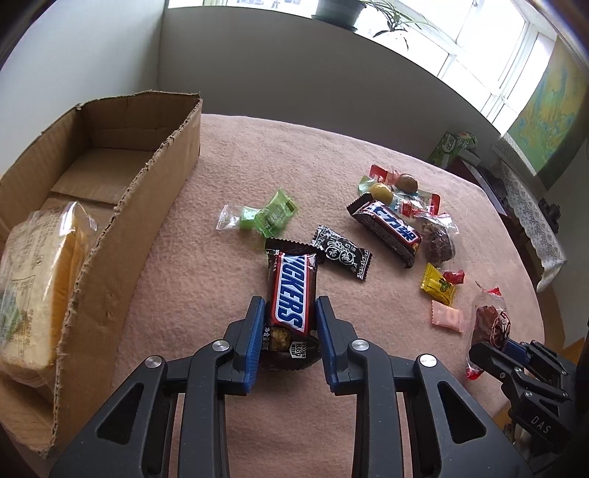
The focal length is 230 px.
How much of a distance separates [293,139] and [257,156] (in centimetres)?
6.6

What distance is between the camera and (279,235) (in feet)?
0.558

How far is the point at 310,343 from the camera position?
4.11 inches

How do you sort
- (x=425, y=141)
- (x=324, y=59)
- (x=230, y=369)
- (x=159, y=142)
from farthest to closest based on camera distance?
(x=425, y=141), (x=324, y=59), (x=159, y=142), (x=230, y=369)

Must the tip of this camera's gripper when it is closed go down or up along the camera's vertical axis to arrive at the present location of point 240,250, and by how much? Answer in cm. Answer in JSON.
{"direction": "up", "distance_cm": 3.0}

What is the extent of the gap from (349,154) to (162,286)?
0.261 meters

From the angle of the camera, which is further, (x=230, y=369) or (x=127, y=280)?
(x=127, y=280)

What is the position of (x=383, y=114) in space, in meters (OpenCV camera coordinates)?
(0.340, -0.473, 0.675)

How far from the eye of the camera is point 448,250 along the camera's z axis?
18.1cm

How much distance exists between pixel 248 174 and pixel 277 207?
5.4 centimetres

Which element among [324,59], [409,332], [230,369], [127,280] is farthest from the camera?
[324,59]

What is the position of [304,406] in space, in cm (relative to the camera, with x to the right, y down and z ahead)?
(0.8, 9.2, 10.4)

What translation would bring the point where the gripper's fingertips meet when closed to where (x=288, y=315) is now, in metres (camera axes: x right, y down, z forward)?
(0.000, 0.000, -0.023)

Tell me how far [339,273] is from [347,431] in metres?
0.112

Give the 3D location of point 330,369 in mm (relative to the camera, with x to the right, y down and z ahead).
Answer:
(14, 44, 70)

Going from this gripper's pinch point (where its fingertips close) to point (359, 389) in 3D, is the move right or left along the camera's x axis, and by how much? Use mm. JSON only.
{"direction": "right", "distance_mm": 24}

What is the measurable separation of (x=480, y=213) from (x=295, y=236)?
1.310ft

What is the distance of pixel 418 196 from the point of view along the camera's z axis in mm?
248

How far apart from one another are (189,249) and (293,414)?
0.123m

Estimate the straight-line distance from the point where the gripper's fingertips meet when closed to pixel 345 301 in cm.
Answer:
4.4

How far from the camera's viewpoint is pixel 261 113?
64.7 centimetres

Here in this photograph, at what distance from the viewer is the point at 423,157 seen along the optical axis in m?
0.847

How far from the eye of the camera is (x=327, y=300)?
4.45 inches

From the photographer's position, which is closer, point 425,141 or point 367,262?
point 367,262

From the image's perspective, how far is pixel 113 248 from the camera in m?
0.077

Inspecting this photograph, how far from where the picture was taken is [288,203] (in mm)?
184

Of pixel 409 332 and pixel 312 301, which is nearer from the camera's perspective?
pixel 312 301
